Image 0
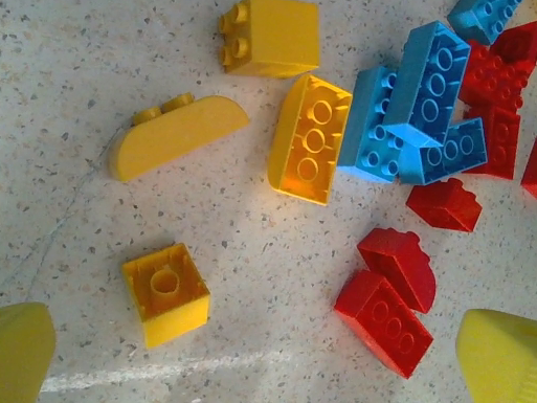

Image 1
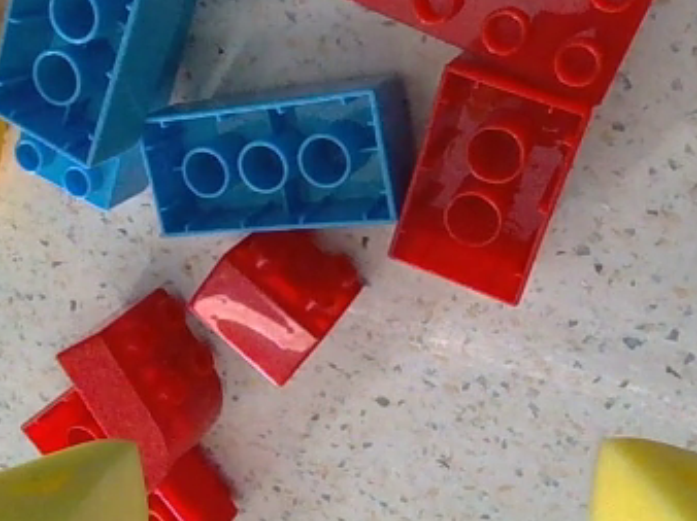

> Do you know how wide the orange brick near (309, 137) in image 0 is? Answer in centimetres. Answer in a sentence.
The true width of the orange brick near (309, 137) in image 0 is 3.6 cm.
